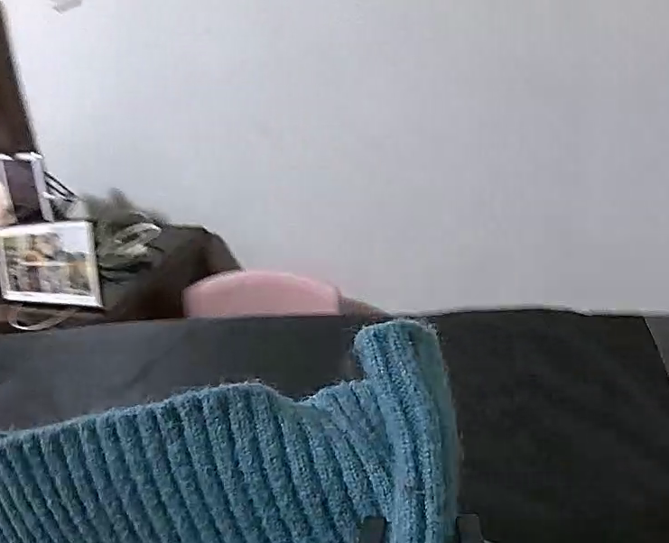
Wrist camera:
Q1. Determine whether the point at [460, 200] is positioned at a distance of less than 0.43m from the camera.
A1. No.

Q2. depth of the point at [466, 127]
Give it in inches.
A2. The camera is 28.4in from the point at [466, 127].

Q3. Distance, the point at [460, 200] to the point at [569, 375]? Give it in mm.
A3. I get 490mm.

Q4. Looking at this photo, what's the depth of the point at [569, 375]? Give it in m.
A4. About 0.317m.

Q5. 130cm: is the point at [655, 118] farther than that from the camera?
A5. No.

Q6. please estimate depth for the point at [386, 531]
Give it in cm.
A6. Its depth is about 10.6cm.

